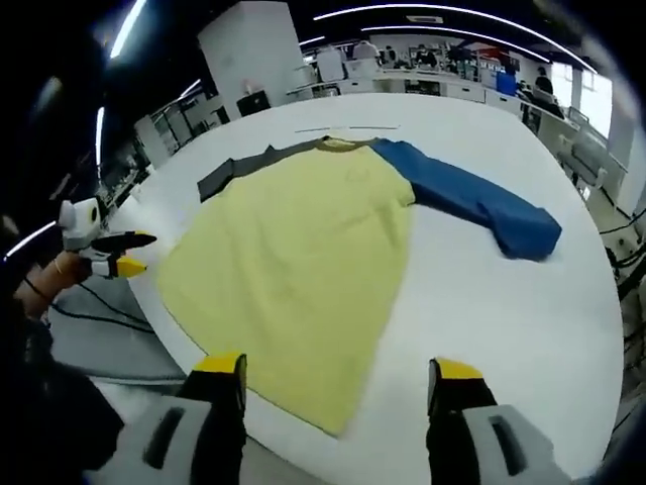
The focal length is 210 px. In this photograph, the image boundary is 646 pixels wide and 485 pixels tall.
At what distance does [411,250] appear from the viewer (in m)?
0.197

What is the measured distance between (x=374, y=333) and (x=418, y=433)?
0.088 meters

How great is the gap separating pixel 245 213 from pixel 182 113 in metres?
6.133

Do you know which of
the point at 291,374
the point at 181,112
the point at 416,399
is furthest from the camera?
the point at 181,112

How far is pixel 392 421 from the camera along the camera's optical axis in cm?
11.5

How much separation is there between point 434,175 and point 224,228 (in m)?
0.306

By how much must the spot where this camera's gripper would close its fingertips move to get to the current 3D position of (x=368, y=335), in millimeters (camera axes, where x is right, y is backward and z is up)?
(16, -26, -3)

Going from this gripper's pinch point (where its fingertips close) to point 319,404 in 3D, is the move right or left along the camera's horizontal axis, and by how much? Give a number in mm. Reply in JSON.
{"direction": "left", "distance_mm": 21}

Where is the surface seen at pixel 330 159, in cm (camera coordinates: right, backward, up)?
(-0.4, -33.2, 17.0)

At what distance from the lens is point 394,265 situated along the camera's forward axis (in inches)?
7.31

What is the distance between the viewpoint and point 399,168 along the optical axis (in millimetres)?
270

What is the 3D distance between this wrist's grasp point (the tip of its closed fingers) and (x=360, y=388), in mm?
38

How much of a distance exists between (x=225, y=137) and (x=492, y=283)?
105.8 cm

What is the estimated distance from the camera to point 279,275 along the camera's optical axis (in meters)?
0.209

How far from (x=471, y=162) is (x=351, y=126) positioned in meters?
0.298

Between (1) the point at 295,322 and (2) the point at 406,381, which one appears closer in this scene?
(2) the point at 406,381

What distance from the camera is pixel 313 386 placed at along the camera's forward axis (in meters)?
0.140

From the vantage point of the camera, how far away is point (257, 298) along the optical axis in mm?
199

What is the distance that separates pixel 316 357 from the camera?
6.04 inches

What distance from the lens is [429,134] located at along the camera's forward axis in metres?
0.349

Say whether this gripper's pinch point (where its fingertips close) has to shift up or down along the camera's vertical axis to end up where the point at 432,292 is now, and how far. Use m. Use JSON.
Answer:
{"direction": "up", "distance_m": 0.027}

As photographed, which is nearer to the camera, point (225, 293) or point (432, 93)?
point (225, 293)

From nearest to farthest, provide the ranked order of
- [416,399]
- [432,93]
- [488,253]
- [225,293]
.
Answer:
[416,399] → [488,253] → [225,293] → [432,93]

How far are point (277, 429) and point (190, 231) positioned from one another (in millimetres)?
337

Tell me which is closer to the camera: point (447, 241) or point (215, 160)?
point (447, 241)

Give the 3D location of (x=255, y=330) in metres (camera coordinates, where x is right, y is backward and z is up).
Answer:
(-0.071, -0.179, -0.065)

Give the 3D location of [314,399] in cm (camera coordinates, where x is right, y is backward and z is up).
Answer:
(-1.4, -13.4, -10.4)
